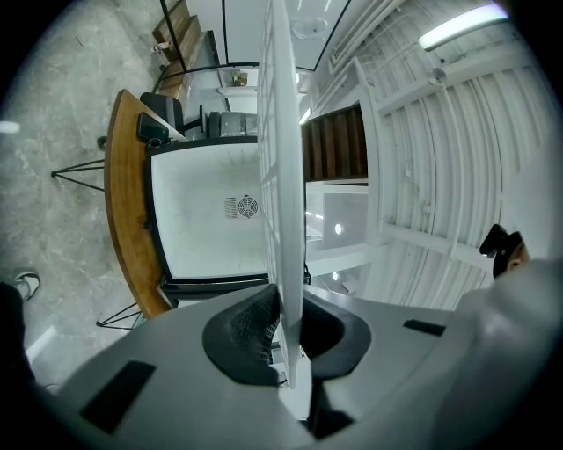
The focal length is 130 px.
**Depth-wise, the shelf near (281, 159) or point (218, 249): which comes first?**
Pretty sure it's the shelf near (281, 159).

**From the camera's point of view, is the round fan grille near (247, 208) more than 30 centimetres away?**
Yes

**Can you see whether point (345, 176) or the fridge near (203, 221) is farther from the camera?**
That would be point (345, 176).

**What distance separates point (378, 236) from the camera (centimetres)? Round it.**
Looks like 156 centimetres.

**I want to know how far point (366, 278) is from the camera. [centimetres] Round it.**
Estimated at 173 centimetres.

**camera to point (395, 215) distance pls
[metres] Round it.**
Point (395, 215) sits about 1.48 metres away.

